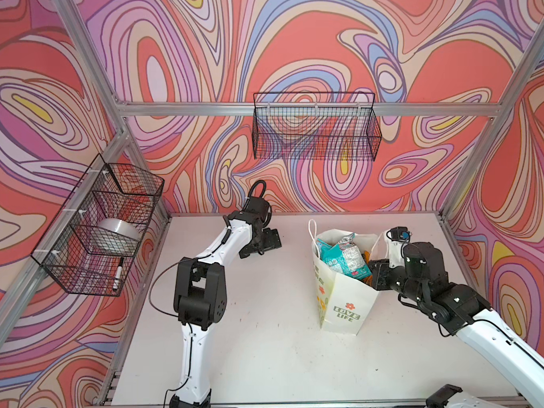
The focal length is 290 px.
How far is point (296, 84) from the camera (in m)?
0.896
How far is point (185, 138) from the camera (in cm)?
101.8
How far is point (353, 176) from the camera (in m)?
1.153
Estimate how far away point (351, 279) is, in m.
0.730
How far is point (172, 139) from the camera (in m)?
1.014
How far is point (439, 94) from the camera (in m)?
0.927
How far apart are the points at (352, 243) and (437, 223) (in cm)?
60.0
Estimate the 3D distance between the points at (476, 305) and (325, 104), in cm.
72.7
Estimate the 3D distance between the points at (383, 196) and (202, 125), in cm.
74.8
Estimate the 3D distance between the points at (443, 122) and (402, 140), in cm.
13.8
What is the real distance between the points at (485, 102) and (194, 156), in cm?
99.3
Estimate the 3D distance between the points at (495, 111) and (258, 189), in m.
0.855
